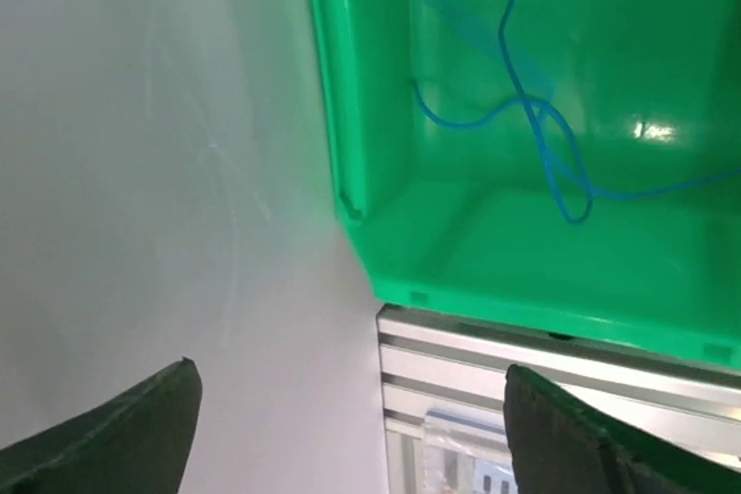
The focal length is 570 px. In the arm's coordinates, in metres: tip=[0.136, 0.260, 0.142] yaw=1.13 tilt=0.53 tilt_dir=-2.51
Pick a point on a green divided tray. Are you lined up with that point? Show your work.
Green divided tray: pixel (739, 272)
Spot straight below the gripper: (453, 237)
Offset right in the image: about 0.089 m
Offset up in the image: about 0.008 m (measured parallel to the ground, though from here the point appears below the landing spot)
Image right, in the arm's axes = (cos(yaw), sin(yaw)) = (cos(1.13), sin(1.13)) = (0.427, 0.904)
Image up, in the arm's axes = (-sin(yaw), cos(yaw)) = (-0.904, 0.427)
Move = offset right * image right + offset up * image up = 0.089 * (0.427, 0.904) + 0.008 * (-0.904, 0.427) = (0.031, 0.084) m
Goal = tip + move = (0.136, 0.260) + (0.031, 0.084) = (0.167, 0.344) m
Distance to move = sqrt(0.031^2 + 0.084^2) = 0.090 m
Lined up (within 0.02 m)? 0.090 >= 0.02, so no
